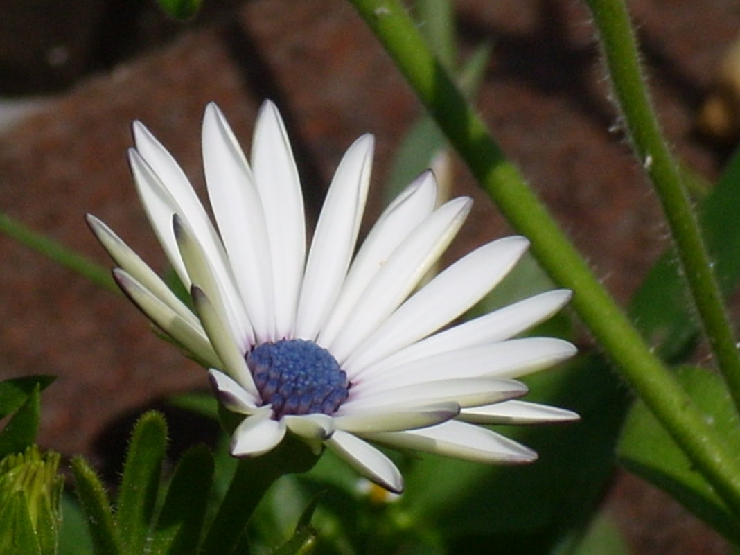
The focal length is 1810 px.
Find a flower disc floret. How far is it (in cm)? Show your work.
Location: (297, 377)
Opposite edges: (247, 358), (347, 395)
Size in the image = √((347 − 247)² + (395 − 358)²) = 107 px
Real size ≈ 1.2 cm
Distance from the camera = focal length × real size / size in the image = 1810 × 1.2 / 107 = 20.3 cm
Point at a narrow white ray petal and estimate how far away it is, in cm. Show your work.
Location: (280, 211)
Opposite edges: (267, 100), (292, 334)
Size in the image = √((292 − 267)² + (334 − 100)²) = 235 px
Real size ≈ 2.8 cm
Distance from the camera = focal length × real size / size in the image = 1810 × 2.8 / 235 = 21.6 cm
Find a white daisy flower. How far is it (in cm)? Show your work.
Location: (336, 305)
Opposite edges: (129, 158), (576, 416)
Size in the image = √((576 − 129)² + (416 − 158)²) = 516 px
Real size ≈ 6.0 cm
Distance from the camera = focal length × real size / size in the image = 1810 × 6.0 / 516 = 21.0 cm
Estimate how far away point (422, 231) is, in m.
0.212
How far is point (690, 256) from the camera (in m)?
0.215
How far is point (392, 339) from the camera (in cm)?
21.4
